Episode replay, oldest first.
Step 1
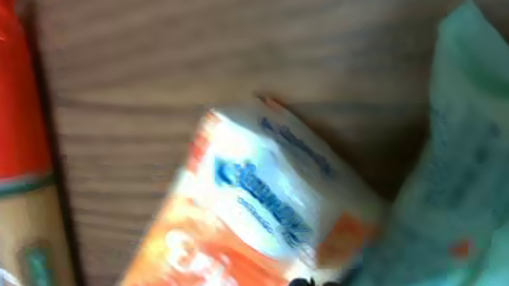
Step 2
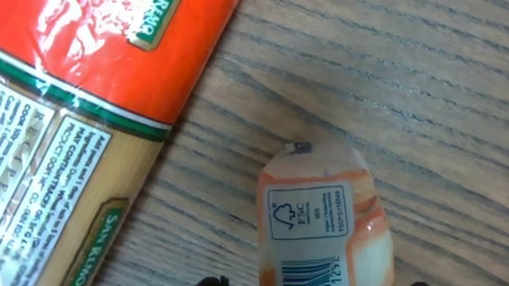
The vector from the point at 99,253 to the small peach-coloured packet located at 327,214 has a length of 7.7 cm.
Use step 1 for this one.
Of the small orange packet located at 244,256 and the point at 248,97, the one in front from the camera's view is the small orange packet located at 244,256.
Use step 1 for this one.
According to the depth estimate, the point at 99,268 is 18.1 cm from the camera.
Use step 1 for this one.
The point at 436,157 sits 8.4 cm from the camera.
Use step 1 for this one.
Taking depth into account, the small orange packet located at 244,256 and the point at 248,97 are 4.8 cm apart.
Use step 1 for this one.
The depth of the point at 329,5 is 11.5 cm.
